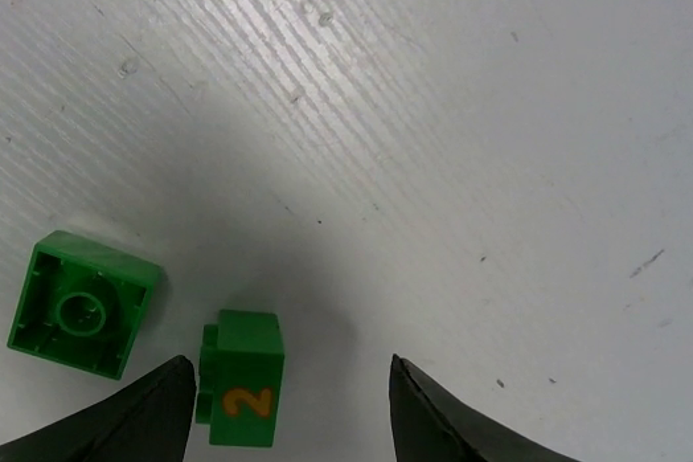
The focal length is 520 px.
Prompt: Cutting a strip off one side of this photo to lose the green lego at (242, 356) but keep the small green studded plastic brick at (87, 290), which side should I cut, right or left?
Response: right

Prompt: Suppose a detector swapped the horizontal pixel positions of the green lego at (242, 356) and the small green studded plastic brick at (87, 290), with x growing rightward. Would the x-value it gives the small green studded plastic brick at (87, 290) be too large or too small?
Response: too large

